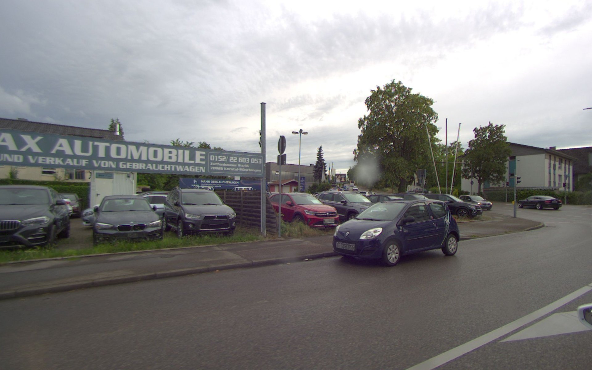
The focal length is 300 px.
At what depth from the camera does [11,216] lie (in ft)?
22.6

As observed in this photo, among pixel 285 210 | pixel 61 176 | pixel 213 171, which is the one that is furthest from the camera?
pixel 61 176

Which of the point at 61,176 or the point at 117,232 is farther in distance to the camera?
the point at 61,176

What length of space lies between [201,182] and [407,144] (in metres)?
31.6

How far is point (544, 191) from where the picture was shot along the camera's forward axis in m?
44.8

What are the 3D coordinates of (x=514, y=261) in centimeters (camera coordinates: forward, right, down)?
(683, 486, 161)

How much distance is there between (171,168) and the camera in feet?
29.1

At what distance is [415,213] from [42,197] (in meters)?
11.0

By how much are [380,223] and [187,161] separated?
5.88 meters

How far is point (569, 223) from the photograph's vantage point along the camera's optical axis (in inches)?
646

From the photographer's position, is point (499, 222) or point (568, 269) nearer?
point (568, 269)

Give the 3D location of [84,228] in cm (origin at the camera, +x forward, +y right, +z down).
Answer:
(1240, -875, 160)

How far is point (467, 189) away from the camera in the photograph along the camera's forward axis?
58213 millimetres

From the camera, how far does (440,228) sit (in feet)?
25.7

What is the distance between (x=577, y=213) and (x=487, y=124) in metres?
31.6

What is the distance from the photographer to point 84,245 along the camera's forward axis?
863 centimetres

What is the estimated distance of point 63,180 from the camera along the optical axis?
82.9ft

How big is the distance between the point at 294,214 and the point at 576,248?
8.75 meters

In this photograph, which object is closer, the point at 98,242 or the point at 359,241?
the point at 359,241

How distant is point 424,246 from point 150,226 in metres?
7.34

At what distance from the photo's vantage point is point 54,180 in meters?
24.9

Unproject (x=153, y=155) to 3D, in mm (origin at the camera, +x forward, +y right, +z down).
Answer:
(8565, -4095, -858)

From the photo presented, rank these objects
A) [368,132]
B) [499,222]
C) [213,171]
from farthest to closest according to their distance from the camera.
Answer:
[368,132] > [499,222] > [213,171]
